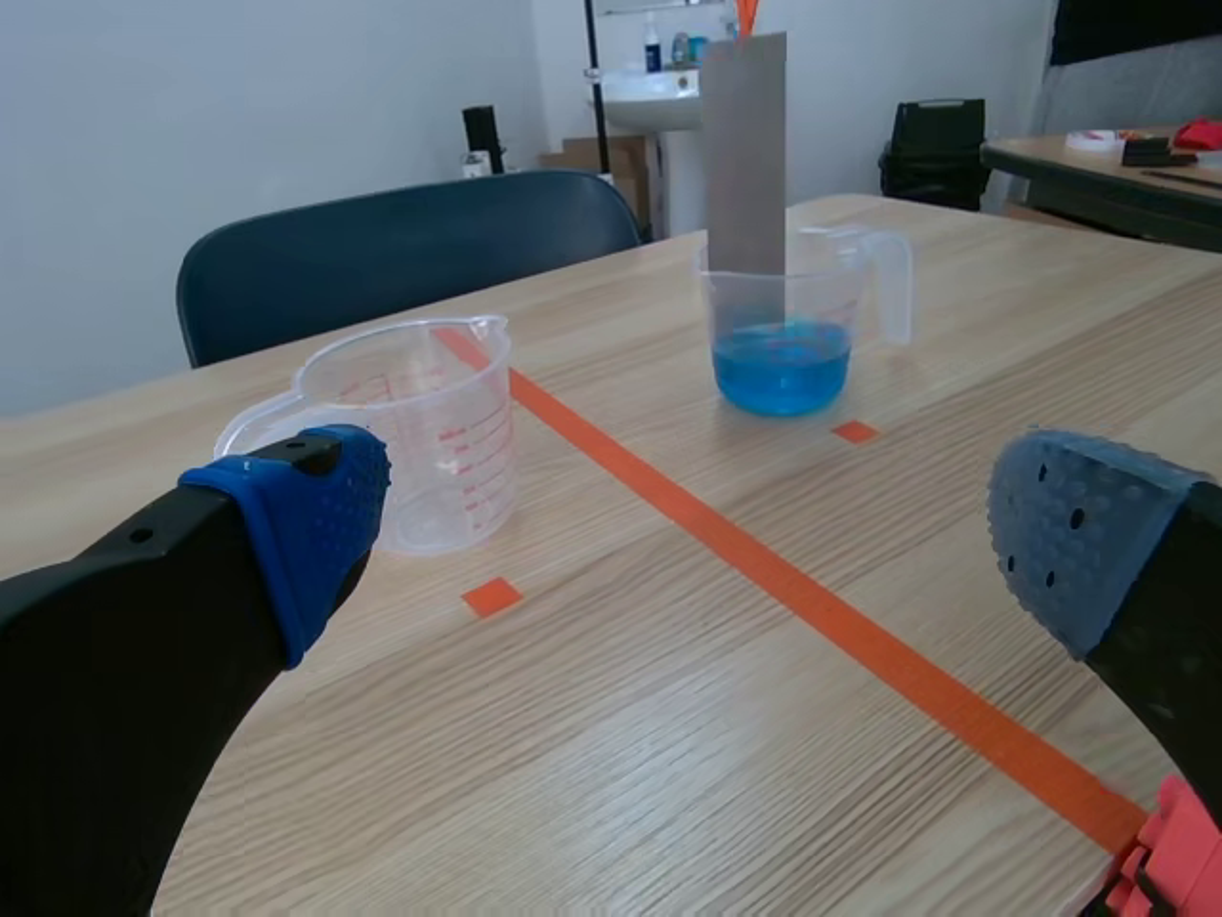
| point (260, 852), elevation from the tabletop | 0 mm. |
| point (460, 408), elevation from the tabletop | 77 mm. |
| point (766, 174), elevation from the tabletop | 133 mm. |
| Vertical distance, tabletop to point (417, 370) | 65 mm. |
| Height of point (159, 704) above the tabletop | 154 mm. |
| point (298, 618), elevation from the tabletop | 146 mm. |
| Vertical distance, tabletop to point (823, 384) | 21 mm. |
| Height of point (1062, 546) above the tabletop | 146 mm. |
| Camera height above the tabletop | 206 mm. |
